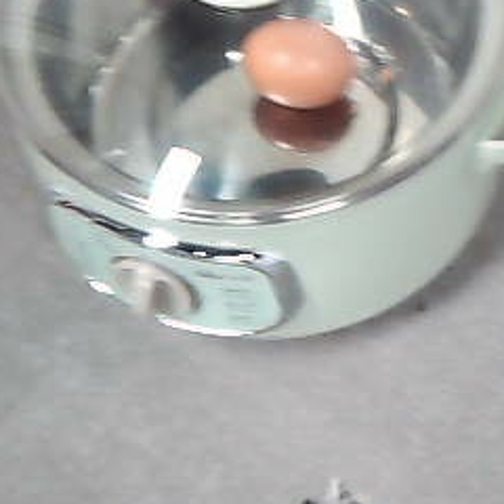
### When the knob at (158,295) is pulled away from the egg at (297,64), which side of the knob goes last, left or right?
right

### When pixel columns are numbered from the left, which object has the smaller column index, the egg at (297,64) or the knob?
the knob

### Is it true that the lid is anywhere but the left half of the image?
no

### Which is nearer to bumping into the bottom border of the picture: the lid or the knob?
the knob

